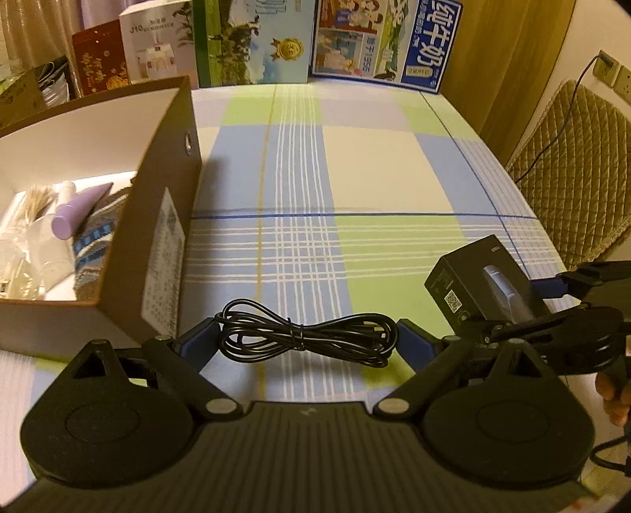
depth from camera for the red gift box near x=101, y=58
352 mm
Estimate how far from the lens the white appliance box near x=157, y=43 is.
363 mm
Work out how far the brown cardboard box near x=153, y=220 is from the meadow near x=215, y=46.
404 mm
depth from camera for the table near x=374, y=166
353 mm
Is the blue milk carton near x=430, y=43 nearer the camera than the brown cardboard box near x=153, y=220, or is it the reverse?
the brown cardboard box
